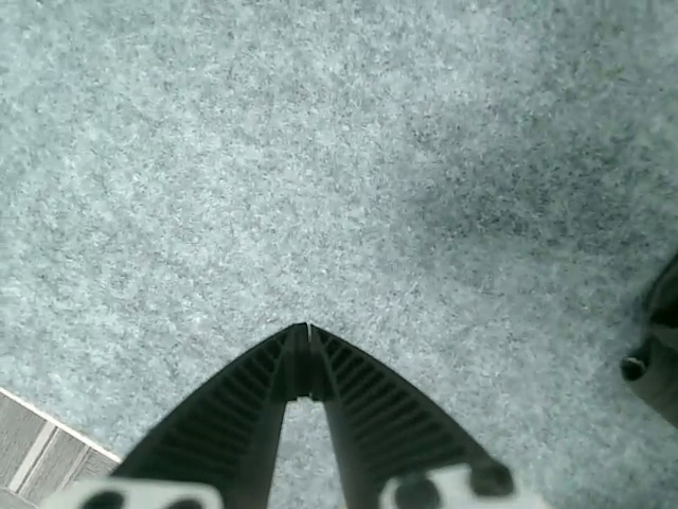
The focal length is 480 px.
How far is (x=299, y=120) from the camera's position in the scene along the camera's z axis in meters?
0.181

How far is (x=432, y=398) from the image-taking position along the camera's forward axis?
0.208 meters

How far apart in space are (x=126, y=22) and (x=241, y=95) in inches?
1.89

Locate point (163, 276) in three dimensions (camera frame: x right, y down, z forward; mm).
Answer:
(-73, 9, 200)

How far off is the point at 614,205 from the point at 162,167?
0.573 feet

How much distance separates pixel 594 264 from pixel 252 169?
0.139 meters

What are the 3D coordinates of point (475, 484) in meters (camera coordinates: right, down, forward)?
(0.021, 0.035, 0.074)

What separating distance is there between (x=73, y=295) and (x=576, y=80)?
0.215 metres

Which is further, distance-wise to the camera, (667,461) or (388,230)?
(667,461)

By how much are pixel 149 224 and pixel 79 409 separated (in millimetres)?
95

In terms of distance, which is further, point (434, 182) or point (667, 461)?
point (667, 461)

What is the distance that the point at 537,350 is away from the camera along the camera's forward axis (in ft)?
0.653

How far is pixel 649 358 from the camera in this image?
0.194 metres

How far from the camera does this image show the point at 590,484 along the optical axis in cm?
21.3

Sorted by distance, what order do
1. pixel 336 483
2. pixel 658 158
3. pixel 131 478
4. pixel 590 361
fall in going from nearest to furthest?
1. pixel 131 478
2. pixel 658 158
3. pixel 590 361
4. pixel 336 483

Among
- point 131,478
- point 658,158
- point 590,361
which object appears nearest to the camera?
point 131,478

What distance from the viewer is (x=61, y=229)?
19.6 cm

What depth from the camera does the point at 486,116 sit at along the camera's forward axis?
0.580 ft

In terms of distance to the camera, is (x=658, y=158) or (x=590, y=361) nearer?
(x=658, y=158)

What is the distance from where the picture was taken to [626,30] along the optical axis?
0.166 metres

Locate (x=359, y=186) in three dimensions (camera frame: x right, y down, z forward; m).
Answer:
(0.008, -0.027, 0.186)

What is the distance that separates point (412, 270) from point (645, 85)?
0.106 meters

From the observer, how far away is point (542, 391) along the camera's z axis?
0.203 m
